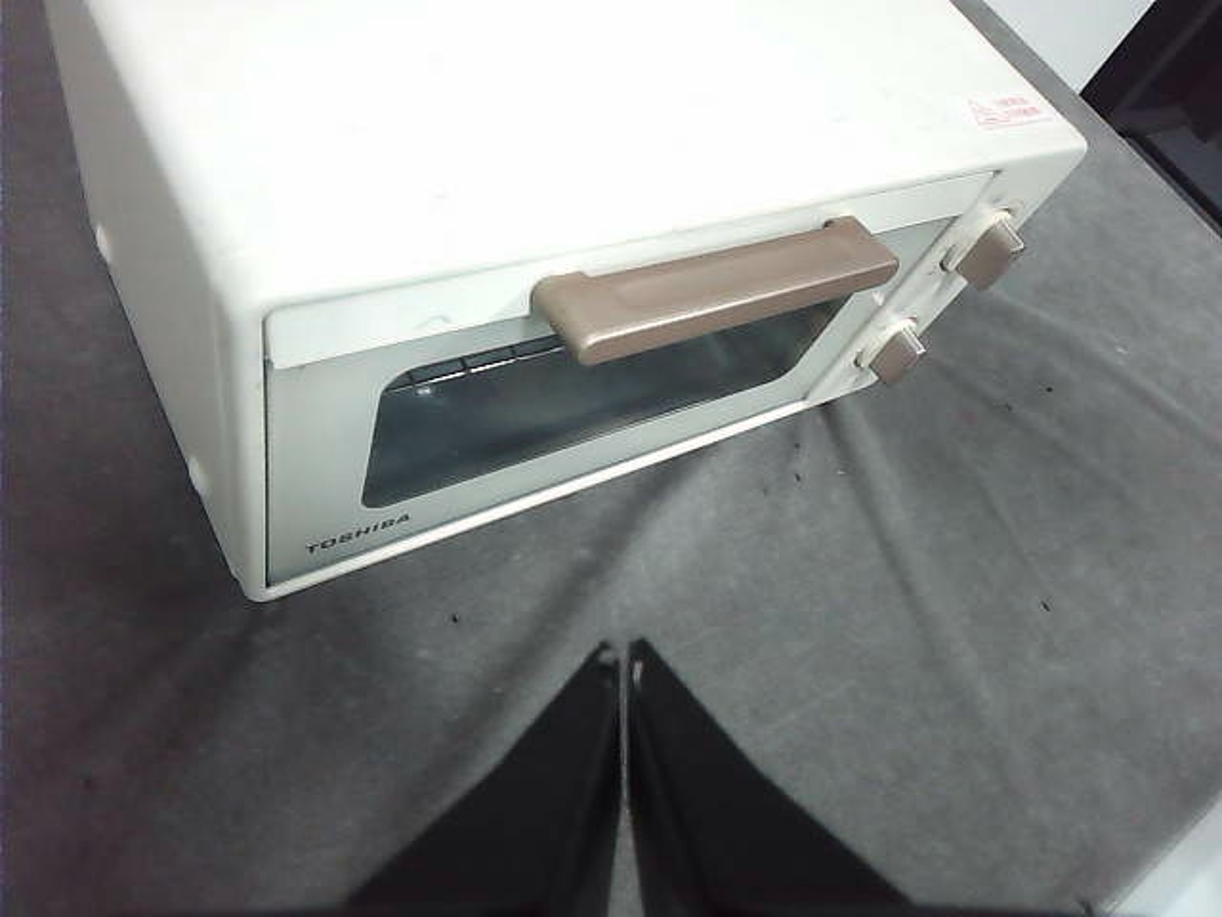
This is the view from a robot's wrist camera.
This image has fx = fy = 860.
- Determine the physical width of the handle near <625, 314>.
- Best guess: 2.4 centimeters.
